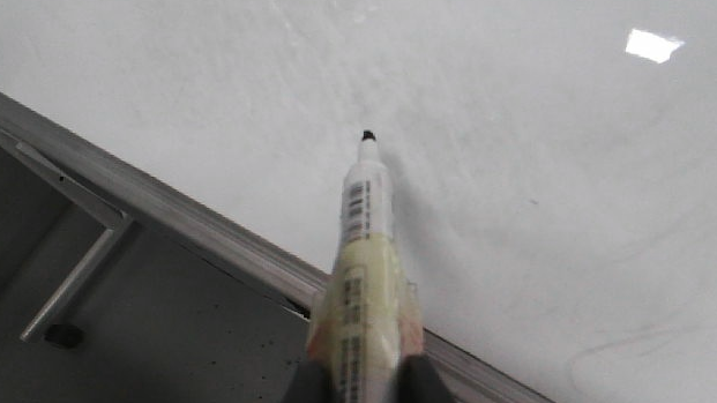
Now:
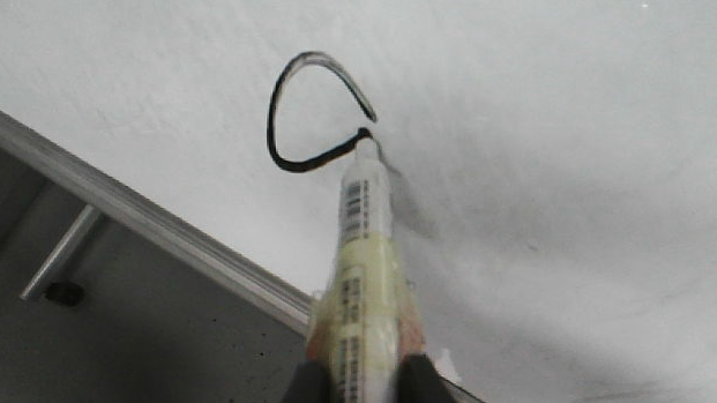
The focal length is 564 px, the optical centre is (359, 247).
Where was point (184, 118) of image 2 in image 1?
[214, 106]
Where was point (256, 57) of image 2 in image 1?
[285, 43]
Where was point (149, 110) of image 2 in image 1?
[182, 101]
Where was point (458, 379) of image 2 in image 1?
[463, 343]
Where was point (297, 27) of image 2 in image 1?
[323, 13]
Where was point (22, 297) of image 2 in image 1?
[22, 338]
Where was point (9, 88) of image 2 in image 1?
[50, 91]
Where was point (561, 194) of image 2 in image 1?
[558, 148]
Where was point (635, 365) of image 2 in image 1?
[631, 310]
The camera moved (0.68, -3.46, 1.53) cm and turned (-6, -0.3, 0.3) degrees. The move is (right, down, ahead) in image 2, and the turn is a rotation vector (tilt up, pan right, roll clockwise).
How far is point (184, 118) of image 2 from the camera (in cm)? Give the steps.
In image 1: (214, 106)
Lens distortion: small
Corrected for the turn = (214, 106) rotated by (6, 0.3, -0.3) degrees = (212, 42)
Disparity in y = 42 − 118 = -76 px
Pixels from centre = 42 − 247 = -205 px
Depth = (focal length × move down − pixels from centre × move ahead) / disparity = (564 × (-3.46) − (-205) × 1.53) / (-76) = (-1951.44 − (-313.65)) / (-76) = -1637.79 / (-76) = 21.5 cm
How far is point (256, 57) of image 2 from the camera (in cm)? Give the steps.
In image 1: (285, 43)
Lens distortion: small
Corrected for the turn = (285, 43) rotated by (6, 0.3, -0.3) degrees = (283, -26)
Disparity in y = -26 − 57 = -83 px
Pixels from centre = -26 − 247 = -273 px
Depth = (focal length × move down − pixels from centre × move ahead) / disparity = (564 × (-3.46) − (-273) × 1.53) / (-83) = (-1951.44 − (-417.69)) / (-83) = -1533.75 / (-83) = 18.5 cm
